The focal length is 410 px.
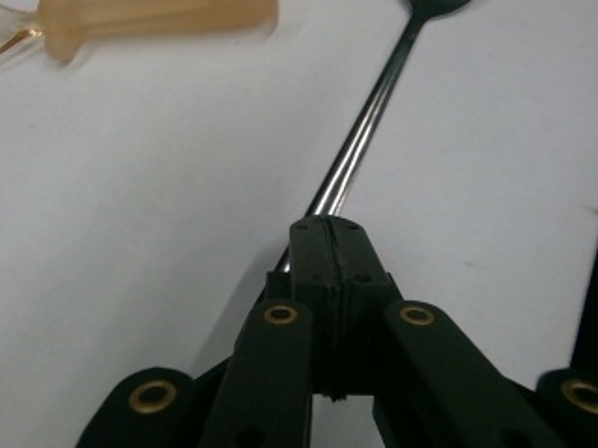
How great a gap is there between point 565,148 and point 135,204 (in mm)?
139

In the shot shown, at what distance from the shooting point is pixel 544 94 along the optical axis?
0.142 meters

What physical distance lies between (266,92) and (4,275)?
0.318 feet

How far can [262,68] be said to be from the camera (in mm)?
141

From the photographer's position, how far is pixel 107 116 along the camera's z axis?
0.131m

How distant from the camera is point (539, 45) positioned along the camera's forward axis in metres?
0.150

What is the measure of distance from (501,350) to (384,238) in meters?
0.044

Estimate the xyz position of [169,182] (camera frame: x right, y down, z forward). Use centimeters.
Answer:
(-4.0, -1.3, 12.4)

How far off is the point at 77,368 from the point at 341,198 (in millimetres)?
87

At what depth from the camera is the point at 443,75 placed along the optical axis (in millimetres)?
144

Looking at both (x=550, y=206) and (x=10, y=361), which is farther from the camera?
(x=550, y=206)

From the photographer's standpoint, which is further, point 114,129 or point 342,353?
point 114,129

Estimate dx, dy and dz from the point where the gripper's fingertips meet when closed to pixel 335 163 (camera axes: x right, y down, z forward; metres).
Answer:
(0.005, -0.027, 0.015)

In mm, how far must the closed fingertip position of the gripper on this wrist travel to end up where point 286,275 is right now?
27

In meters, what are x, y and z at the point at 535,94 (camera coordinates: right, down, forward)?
(0.082, -0.045, 0.142)

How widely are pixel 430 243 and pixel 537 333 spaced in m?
0.037

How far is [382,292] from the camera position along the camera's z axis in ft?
0.250

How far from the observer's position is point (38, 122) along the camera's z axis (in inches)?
5.09

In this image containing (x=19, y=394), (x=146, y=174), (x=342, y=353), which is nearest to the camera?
(x=342, y=353)

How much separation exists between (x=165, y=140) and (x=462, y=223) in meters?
0.096

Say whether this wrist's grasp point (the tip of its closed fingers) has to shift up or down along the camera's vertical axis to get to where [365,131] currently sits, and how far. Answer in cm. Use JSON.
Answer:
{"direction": "up", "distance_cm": 3.8}

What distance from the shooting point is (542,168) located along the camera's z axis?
132mm

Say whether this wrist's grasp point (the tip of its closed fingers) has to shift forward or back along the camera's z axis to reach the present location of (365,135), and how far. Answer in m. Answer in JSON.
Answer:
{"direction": "forward", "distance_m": 0.020}

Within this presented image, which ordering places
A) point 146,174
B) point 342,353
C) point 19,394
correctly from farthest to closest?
point 146,174
point 19,394
point 342,353

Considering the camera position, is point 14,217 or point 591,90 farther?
point 591,90

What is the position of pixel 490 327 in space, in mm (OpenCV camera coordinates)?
(53, 29, 113)

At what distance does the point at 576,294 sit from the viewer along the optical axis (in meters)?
0.117
